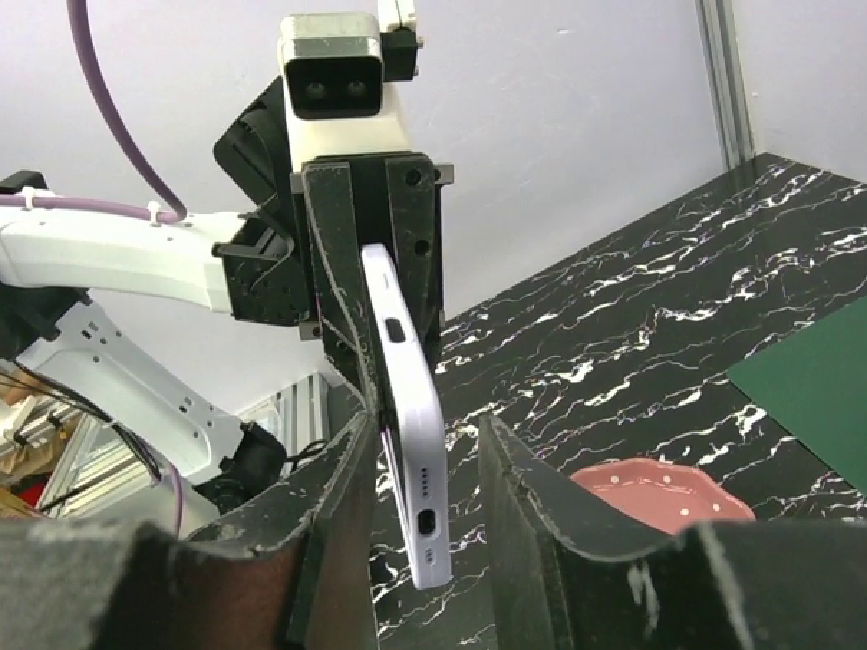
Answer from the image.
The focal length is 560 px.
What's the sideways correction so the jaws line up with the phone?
Left 3 mm.
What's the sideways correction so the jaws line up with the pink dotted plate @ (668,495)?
Right 199 mm.
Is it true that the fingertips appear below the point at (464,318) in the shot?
Yes.
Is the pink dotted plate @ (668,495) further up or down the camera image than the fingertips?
Down.
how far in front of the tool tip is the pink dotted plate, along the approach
Roughly 128 mm.
